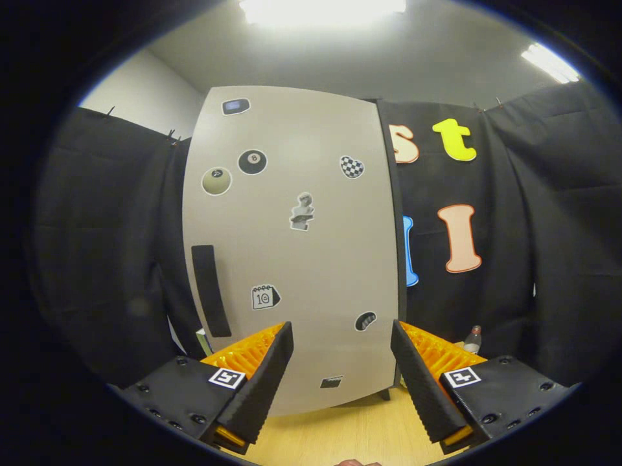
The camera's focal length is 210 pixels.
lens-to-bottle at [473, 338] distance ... 43.7 centimeters
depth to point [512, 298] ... 57.0 centimeters
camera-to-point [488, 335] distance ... 59.3 centimeters
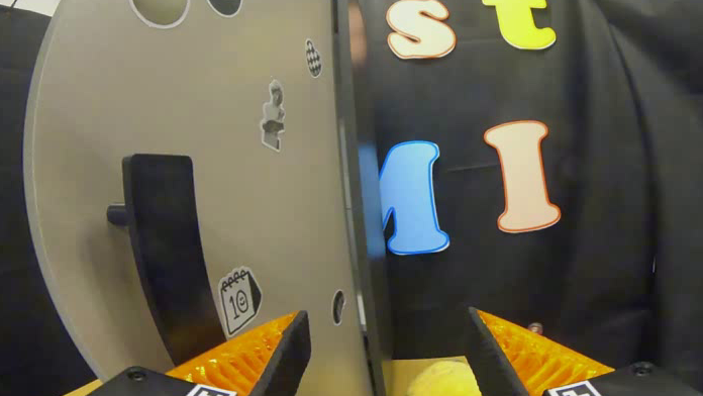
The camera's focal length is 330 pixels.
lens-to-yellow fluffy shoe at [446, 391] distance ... 50.8 centimeters
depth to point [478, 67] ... 76.1 centimeters
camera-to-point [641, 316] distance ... 60.4 centimeters
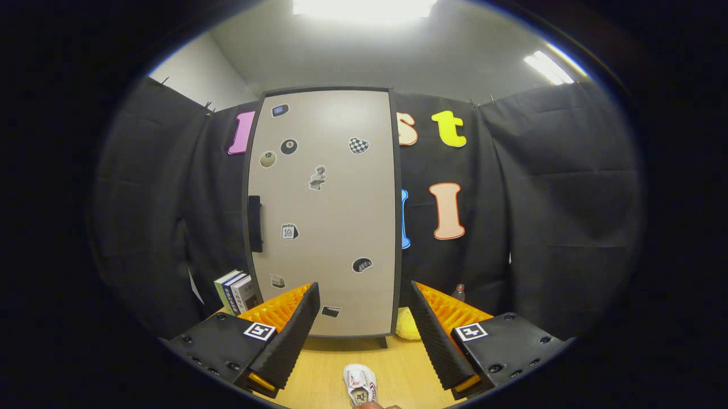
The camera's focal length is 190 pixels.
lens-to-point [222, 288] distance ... 44.9 centimeters
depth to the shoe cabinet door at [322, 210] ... 41.4 centimeters
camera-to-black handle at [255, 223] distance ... 37.0 centimeters
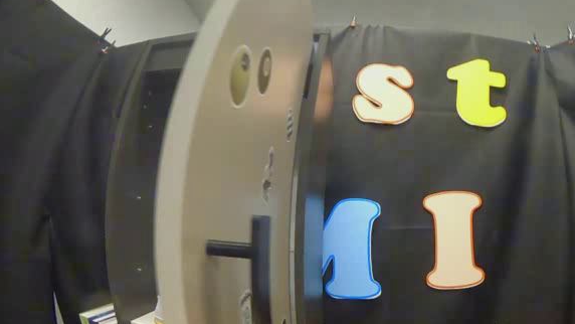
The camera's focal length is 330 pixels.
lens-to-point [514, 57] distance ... 91.3 centimeters
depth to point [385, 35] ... 105.4 centimeters
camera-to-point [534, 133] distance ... 78.9 centimeters
